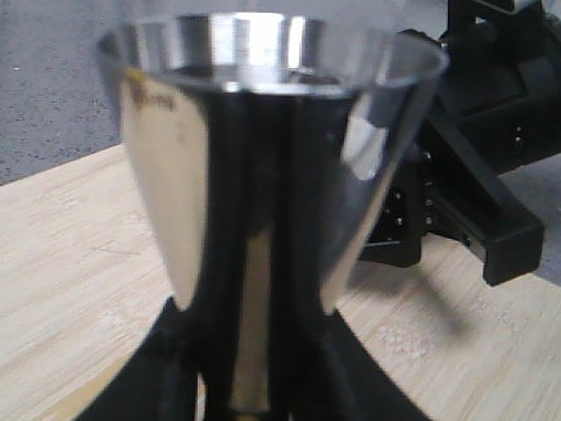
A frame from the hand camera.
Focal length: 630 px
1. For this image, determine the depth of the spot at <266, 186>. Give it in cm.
~7.1 centimetres
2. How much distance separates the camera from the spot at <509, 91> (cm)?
~25.6 centimetres
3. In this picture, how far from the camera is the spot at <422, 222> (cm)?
~23.9 centimetres
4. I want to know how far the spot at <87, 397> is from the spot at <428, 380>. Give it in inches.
~4.6 inches
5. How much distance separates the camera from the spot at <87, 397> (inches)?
~8.0 inches
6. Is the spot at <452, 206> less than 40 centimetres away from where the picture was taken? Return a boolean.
True
